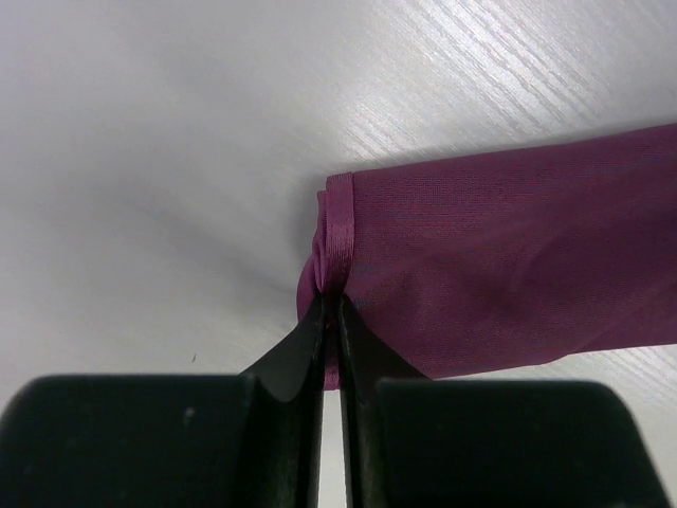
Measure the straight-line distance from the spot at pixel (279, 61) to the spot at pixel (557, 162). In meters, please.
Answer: Around 0.096 meters.
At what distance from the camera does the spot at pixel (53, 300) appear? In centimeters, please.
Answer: Around 14.4 centimeters.
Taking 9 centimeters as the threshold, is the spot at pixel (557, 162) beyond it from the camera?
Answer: Yes.
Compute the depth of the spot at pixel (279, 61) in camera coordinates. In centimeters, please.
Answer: Around 12.5 centimeters.
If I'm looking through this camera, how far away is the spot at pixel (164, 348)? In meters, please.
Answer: Around 0.154 meters.
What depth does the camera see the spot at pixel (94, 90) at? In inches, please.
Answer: Around 4.8 inches.
